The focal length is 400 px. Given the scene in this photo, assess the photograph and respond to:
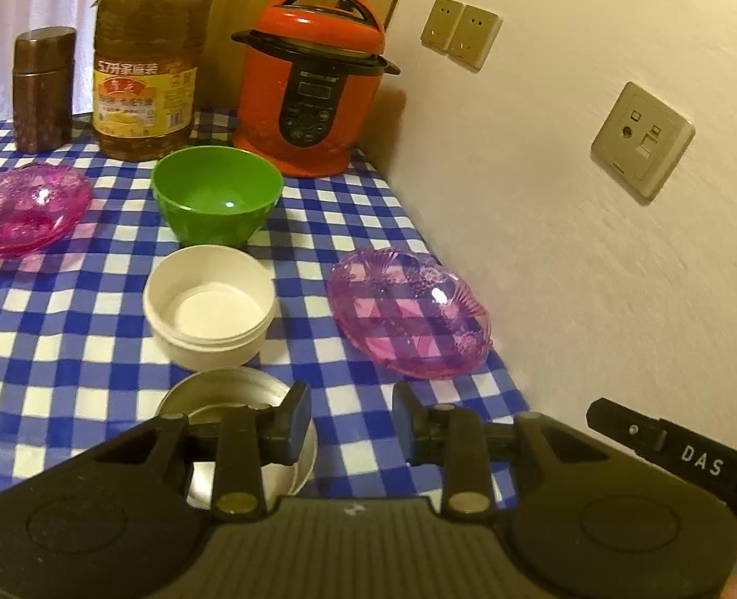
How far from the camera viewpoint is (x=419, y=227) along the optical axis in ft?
1.97

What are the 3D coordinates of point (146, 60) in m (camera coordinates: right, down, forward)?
(-0.286, -0.311, 0.384)

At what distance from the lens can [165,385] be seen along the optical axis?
29.4 cm

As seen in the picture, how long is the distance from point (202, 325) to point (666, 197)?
0.44 metres

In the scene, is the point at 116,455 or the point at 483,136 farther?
the point at 483,136

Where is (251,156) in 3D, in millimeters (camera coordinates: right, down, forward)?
(-141, -174, 445)

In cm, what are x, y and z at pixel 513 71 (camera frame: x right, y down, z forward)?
(18.0, -27.6, 40.2)

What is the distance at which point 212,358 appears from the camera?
11.68 inches

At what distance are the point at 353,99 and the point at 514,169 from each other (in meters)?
0.25

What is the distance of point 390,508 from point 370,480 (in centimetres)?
26.2

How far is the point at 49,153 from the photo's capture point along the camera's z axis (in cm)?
44.2

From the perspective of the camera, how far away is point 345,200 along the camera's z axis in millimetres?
580

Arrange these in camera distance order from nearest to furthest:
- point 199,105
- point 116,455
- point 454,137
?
point 116,455, point 454,137, point 199,105

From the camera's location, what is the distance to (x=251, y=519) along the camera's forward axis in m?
0.06

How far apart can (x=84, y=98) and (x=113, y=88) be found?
9.77 inches

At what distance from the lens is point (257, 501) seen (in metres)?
0.06

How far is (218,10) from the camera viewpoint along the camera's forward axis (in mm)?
506

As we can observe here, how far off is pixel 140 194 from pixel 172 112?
5.24 inches

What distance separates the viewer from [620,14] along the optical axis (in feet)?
0.84

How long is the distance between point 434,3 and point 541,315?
0.51 meters

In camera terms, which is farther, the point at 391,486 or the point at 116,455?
the point at 391,486

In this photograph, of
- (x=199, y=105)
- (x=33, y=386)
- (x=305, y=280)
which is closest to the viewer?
(x=33, y=386)

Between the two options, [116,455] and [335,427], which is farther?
[335,427]
